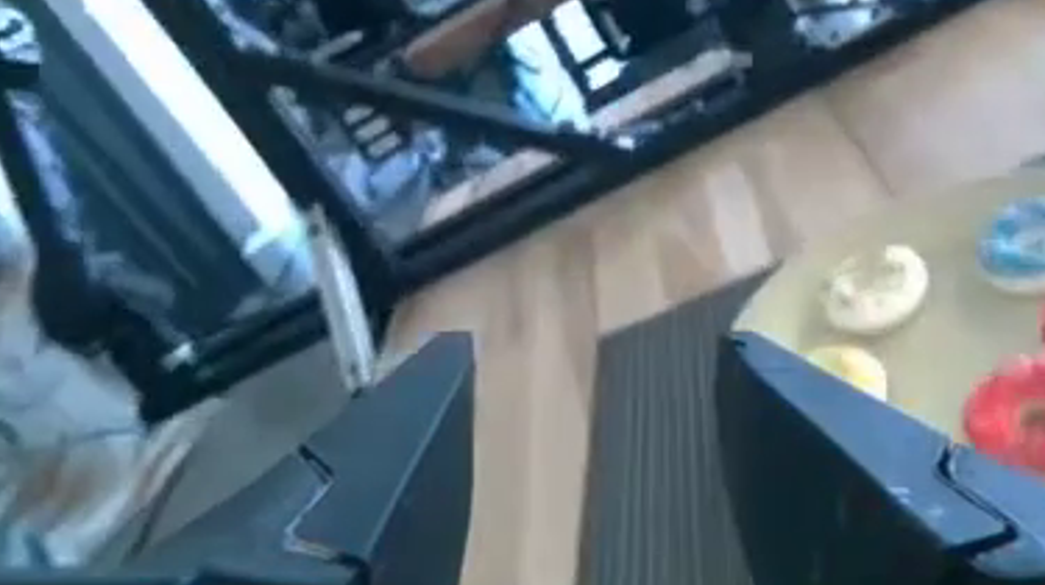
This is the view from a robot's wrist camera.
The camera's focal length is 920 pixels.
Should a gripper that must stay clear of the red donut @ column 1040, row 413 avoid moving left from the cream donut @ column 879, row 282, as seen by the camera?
no

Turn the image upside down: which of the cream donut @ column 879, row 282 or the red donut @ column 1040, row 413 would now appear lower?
the cream donut

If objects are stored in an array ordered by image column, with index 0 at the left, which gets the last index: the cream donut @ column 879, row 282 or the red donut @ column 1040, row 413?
the red donut

